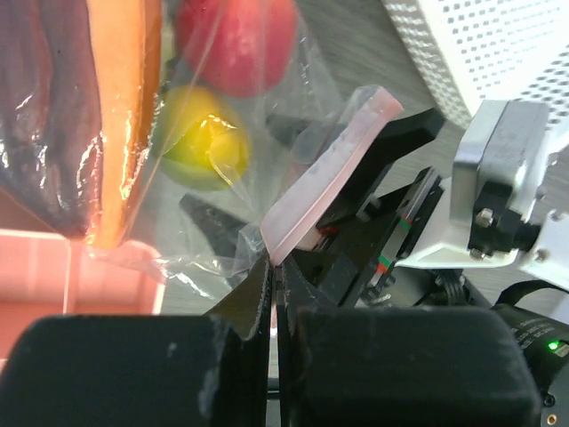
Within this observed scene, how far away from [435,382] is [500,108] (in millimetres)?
136

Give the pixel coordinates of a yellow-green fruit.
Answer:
(205, 139)

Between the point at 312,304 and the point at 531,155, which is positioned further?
the point at 531,155

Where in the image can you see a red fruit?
[235, 41]

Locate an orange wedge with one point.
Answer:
(124, 116)

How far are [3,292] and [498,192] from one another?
0.367m

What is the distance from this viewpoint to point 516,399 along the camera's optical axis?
0.096 ft

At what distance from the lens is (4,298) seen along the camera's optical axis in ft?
0.972

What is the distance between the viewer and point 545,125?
0.398 ft

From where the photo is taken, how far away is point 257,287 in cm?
10.5

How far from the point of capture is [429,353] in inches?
1.26

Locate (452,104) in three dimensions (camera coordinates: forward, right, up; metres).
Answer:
(0.320, 0.154, 0.102)

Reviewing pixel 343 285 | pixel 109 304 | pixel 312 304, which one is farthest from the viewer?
pixel 109 304

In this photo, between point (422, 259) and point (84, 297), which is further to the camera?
point (84, 297)

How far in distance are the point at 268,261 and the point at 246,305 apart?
0.145 feet

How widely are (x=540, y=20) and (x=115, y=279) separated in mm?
503

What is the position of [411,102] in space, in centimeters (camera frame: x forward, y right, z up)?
(35.5, 12.9, 11.5)

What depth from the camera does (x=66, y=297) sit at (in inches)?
12.15

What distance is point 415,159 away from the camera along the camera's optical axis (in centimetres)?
38.7

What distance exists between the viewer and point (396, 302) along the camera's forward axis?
0.630 feet
